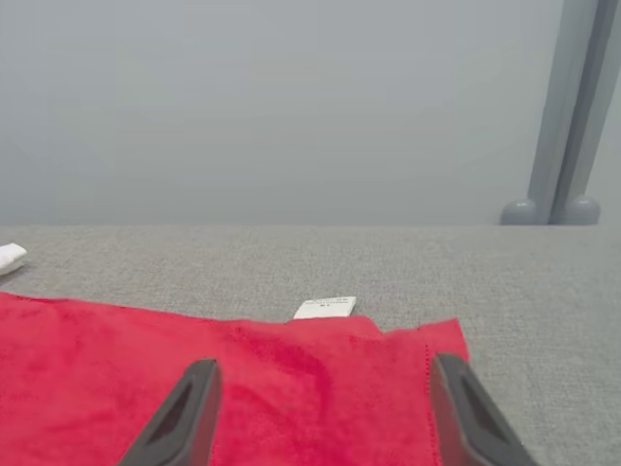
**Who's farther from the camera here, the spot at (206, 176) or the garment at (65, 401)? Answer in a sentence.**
In terms of distance to the camera, between the spot at (206, 176) and the garment at (65, 401) the larger belongs to the spot at (206, 176).

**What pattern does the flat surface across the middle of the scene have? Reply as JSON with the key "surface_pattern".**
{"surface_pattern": "speckled"}

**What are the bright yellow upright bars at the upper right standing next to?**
The upright bars at the upper right are grey, not bright yellow.

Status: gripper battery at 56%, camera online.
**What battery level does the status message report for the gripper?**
56%

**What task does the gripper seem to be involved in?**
handling or folding cloth

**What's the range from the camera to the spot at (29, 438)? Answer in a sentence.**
The estimated depth of the spot at (29, 438) from the camera is 19.3 cm.

